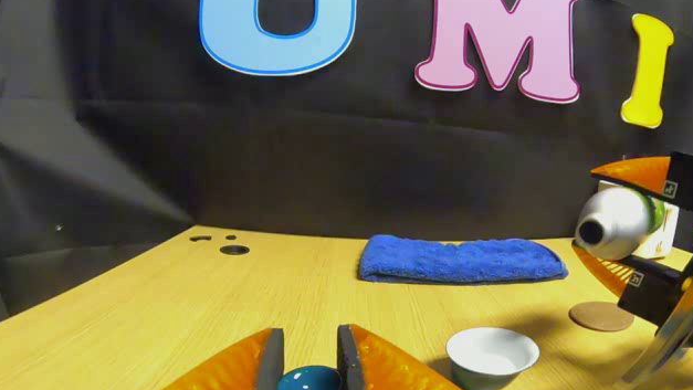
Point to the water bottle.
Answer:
[616,222]

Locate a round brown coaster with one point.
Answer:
(600, 315)

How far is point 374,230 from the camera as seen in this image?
0.73 m

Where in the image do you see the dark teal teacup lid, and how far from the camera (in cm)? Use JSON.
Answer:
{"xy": [310, 389], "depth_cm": 10.6}

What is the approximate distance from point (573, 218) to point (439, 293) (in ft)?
1.55

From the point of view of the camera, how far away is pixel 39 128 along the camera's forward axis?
1.644 ft

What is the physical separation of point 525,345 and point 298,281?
13.63 inches

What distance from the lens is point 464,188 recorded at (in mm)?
695

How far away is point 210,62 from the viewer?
585 millimetres

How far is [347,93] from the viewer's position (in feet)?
2.05

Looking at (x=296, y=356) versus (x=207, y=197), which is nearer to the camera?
(x=296, y=356)

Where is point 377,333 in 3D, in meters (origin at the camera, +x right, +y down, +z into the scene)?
(0.038, 0.177, 0.373)

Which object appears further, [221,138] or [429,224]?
[429,224]

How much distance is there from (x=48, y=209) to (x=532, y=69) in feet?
3.40

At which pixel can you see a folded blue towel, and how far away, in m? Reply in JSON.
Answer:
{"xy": [462, 260], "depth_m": 0.570}

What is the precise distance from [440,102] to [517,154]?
208 mm

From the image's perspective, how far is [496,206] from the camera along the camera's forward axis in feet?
2.33

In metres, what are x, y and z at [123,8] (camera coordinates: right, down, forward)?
(-0.446, -0.429, 0.519)

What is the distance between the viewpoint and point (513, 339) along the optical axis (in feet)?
0.91

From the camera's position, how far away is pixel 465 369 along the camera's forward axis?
0.23 m

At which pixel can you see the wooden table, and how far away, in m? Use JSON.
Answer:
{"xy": [136, 327], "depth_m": 0.296}

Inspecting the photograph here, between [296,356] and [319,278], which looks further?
[319,278]
